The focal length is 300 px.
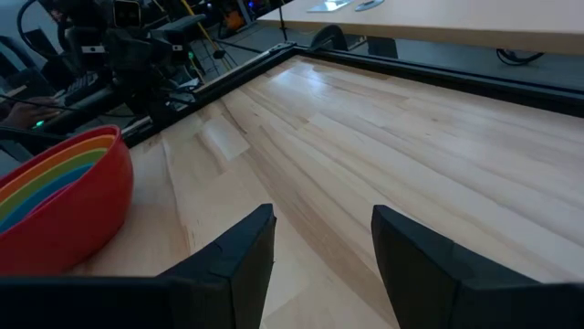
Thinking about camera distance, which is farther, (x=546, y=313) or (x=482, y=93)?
(x=482, y=93)

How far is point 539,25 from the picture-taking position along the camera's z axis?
1.200 ft

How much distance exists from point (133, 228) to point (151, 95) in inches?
14.48

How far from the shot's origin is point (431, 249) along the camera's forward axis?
0.231ft

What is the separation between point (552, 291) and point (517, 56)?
1.581ft

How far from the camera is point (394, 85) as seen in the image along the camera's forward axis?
46.3 centimetres

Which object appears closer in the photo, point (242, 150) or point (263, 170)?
point (263, 170)

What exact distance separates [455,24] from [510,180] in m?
0.32

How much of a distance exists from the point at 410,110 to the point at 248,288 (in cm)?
38.0

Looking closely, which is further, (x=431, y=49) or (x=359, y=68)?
(x=359, y=68)

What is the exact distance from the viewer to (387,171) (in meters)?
0.32

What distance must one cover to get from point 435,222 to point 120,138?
1.369 ft

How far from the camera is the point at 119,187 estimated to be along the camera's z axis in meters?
0.39

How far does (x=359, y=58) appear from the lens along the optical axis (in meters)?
0.56

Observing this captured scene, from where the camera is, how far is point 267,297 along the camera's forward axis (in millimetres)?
255

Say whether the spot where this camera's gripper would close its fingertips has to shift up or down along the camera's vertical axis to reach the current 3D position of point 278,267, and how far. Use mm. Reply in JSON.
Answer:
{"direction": "down", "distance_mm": 76}

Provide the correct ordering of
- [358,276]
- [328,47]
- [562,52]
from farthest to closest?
[328,47] → [562,52] → [358,276]

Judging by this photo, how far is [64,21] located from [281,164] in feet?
1.48

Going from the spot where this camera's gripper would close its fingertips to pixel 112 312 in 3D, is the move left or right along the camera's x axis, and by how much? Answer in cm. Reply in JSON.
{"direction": "left", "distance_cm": 3.3}

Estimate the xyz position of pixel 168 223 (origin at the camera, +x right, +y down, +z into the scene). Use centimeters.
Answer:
(-16.9, 7.7, 39.4)

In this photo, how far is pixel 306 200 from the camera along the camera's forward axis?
1.093 feet

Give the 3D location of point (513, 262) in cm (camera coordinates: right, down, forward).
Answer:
(15.4, 6.8, 20.6)

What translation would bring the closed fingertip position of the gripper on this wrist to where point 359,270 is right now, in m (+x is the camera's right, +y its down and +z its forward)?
(0.044, 0.068, 0.134)

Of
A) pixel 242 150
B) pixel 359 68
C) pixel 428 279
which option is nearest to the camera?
pixel 428 279

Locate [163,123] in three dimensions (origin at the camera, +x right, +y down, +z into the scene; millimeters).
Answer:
(-315, -101, 707)

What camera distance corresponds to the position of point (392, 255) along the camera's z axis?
86 mm

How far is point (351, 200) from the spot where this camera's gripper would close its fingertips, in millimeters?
205
